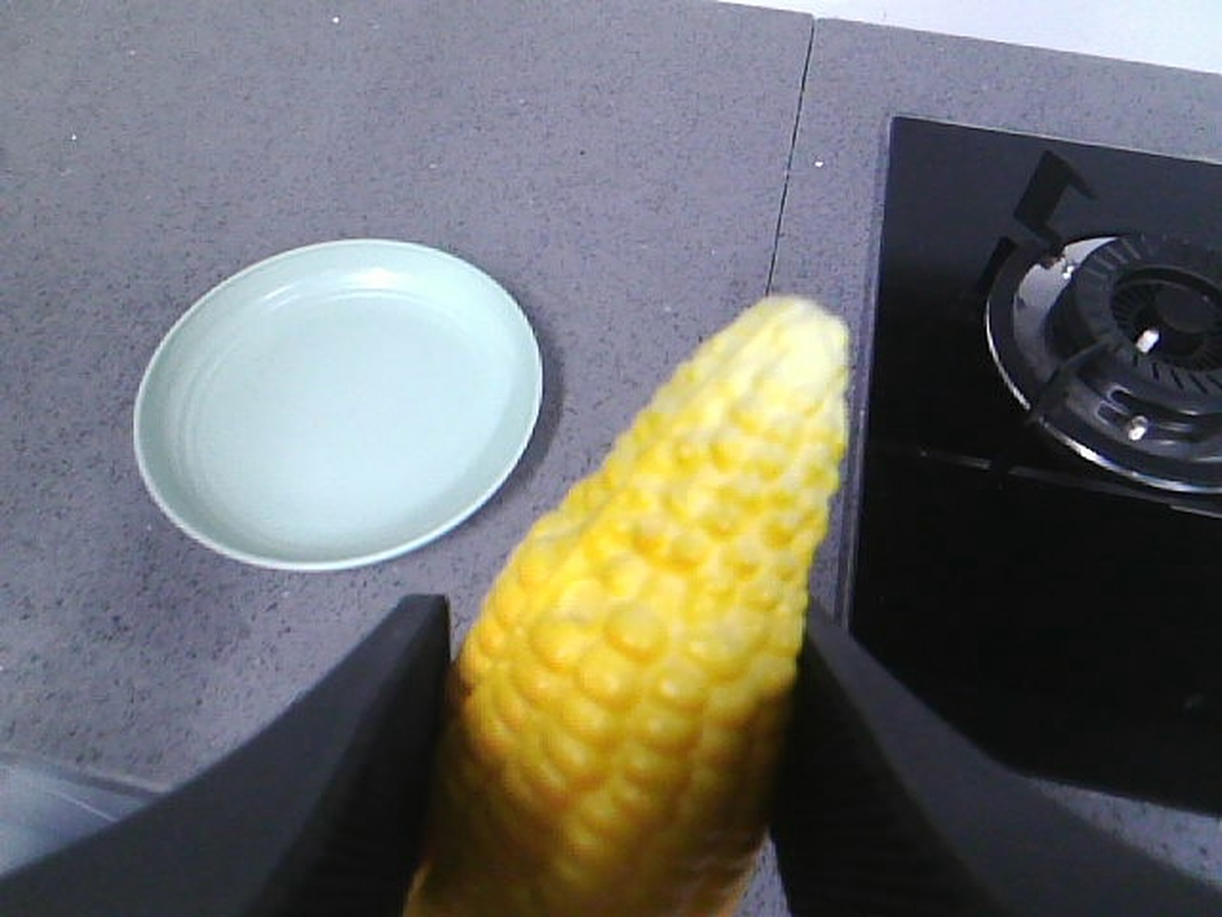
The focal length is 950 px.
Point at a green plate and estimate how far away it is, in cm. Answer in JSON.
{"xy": [340, 400], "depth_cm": 48.8}
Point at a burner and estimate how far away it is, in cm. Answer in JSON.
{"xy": [1129, 352], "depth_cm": 47.9}
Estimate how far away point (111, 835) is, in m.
0.07
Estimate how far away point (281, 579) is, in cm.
43.8
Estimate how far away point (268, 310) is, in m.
0.52
